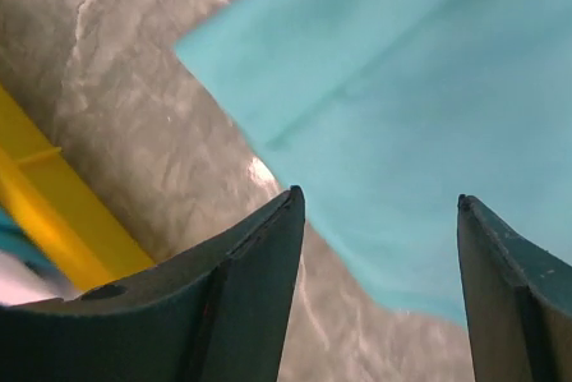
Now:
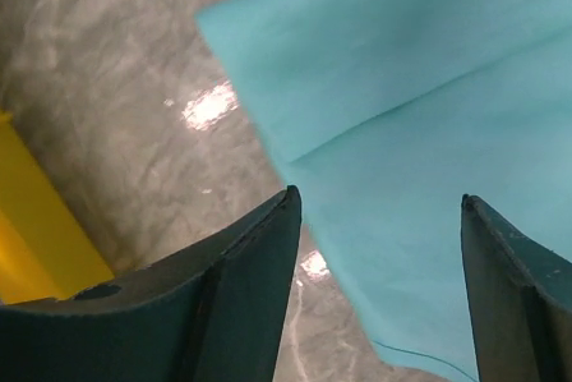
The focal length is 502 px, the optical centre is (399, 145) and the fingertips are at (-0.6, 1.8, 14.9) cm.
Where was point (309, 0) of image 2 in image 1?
[255, 16]
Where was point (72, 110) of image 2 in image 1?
[103, 139]
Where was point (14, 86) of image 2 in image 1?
[61, 128]
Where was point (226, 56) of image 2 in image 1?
[202, 73]
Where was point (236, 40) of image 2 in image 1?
[207, 58]
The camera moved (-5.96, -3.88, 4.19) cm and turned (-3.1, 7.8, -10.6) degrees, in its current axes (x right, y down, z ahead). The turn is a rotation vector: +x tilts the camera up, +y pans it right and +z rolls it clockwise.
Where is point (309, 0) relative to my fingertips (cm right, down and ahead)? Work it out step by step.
In image 1: (255, 16)
Lens distortion: small
Corrected for the turn = (255, 16) rotated by (3.1, -7.8, 10.6) degrees = (206, -53)
Disparity in x = 206 - 309 = -103 px
Pixels from centre = 206 - 399 = -193 px
Depth = (focal length · move right - pixels from centre · move ahead) / disparity = (502 · (-5.96) - (-193) · 4.19) / (-103) = (-2991.92 - (-808.67)) / (-103) = -2183.25 / (-103) = 21.2 cm
Right of the camera = (x - centre x) · depth / focal length = (309 - 399) · 21.2 / 502 = -3.8 cm
Down from the camera = (y - centre y) · depth / focal length = (0 - 145) · 21.2 / 502 = -6.1 cm
Offset = (right, down, depth) - fingertips = (-3.8, -6.1, 21.2) - (-0.6, 1.8, 14.9) = (-3.2, -7.9, 6.3) cm
If I closed now, would that point be between the fingertips? no
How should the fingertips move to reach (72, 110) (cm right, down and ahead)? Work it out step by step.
In image 1: (103, 139)
Lens distortion: small
Corrected for the turn = (103, 139) rotated by (3.1, -7.8, 10.6) degrees = (10, 43)
Disparity in y = 43 - 110 = -67 px
Pixels from centre = 43 - 145 = -102 px
Depth = (focal length · move down - pixels from centre · move ahead) / disparity = (502 · (-3.88) - (-102) · 4.19) / (-67) = (-1947.76 - (-427.38)) / (-67) = -1520.38 / (-67) = 22.7 cm
Right of the camera ≈ -15.0 cm
Down from the camera ≈ -1.6 cm
Offset = (right, down, depth) - fingertips = (-15.0, -1.6, 22.7) - (-0.6, 1.8, 14.9) = (-14.4, -3.4, 7.8) cm
If I closed now, would that point be between the fingertips? no
